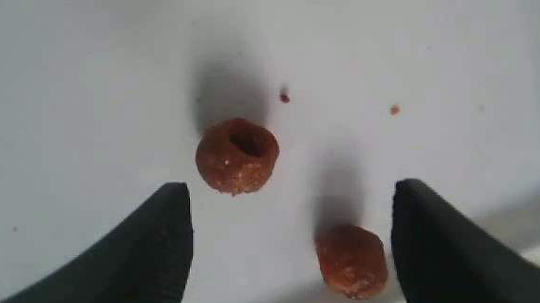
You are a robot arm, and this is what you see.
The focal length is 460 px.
Up-down offset from the TCP line to the tray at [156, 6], per the wrist camera? (in millimeters) Tell me briefly. -> 45mm up relative to the gripper axis.
Along the direction of approach, how far does the tray lie ahead of the tips? (in millimeters) Tell me briefly. -> 49mm.
Figure out whether the tray lies left or right of the hand. Tell me briefly. -> Hmm, left.
